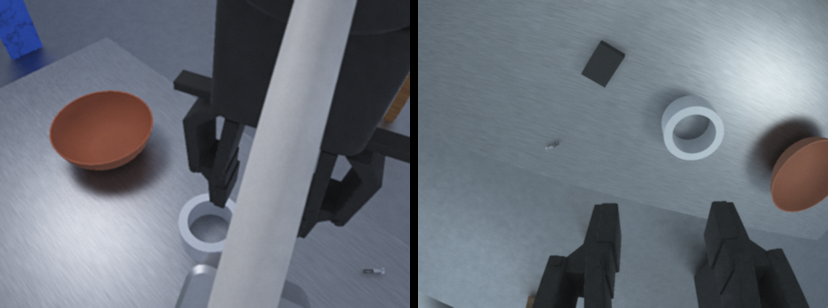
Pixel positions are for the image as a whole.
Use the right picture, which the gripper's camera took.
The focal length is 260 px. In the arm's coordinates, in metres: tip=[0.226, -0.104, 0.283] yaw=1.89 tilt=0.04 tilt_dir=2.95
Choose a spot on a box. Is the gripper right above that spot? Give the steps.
Box: at (603, 64)
Where the gripper would land: (645, 58)
Gap right in the picture ≈ -0.067 m
Gap up in the picture ≈ -0.001 m
Picture right, in the arm's axes = (cos(yaw), sin(yaw)) = (cos(1.89), sin(1.89)) = (-0.314, 0.949)
Picture up, in the arm's axes = (-sin(yaw), cos(yaw)) = (-0.949, -0.314)
Move = gap right · picture right + gap up · picture up = -0.067 · (-0.314, 0.949) + (-0.001) · (-0.949, -0.314) = (0.022, -0.063) m
Target = tip + move = (0.226, -0.104) + (0.022, -0.063) = (0.248, -0.167) m
Length of the move = √(0.022² + (-0.063)²) = 0.067 m
Lined up (within 0.02 m)? 0.067 ≥ 0.02, so no
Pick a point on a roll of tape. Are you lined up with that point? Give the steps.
Roll of tape: at (697, 143)
Where the gripper would land: (645, 58)
Gap right in the picture ≈ 0.096 m
Gap up in the picture ≈ -0.154 m
Picture right, in the arm's axes = (cos(yaw), sin(yaw)) = (cos(1.89), sin(1.89)) = (-0.314, 0.949)
Picture up, in the arm's axes = (-sin(yaw), cos(yaw)) = (-0.949, -0.314)
Move = gap right · picture right + gap up · picture up = 0.096 · (-0.314, 0.949) + (-0.154) · (-0.949, -0.314) = (0.116, 0.139) m
Target = tip + move = (0.226, -0.104) + (0.116, 0.139) = (0.342, 0.035) m
Length of the move = √(0.116² + 0.139²) = 0.181 m
Lined up (within 0.02 m)? 0.181 ≥ 0.02, so no
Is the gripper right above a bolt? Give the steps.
Bolt: at (552, 146)
Where the gripper would land: (645, 58)
Gap right in the picture ≈ -0.182 m
Gap up in the picture ≈ -0.161 m
Picture right, in the arm's axes = (cos(yaw), sin(yaw)) = (cos(1.89), sin(1.89)) = (-0.314, 0.949)
Picture up, in the arm's axes = (-sin(yaw), cos(yaw)) = (-0.949, -0.314)
Move = gap right · picture right + gap up · picture up = -0.182 · (-0.314, 0.949) + (-0.161) · (-0.949, -0.314) = (0.210, -0.122) m
Target = tip + move = (0.226, -0.104) + (0.210, -0.122) = (0.436, -0.226) m
Length of the move = √(0.210² + (-0.122)²) = 0.243 m
Lined up (within 0.02 m)? 0.243 ≥ 0.02, so no
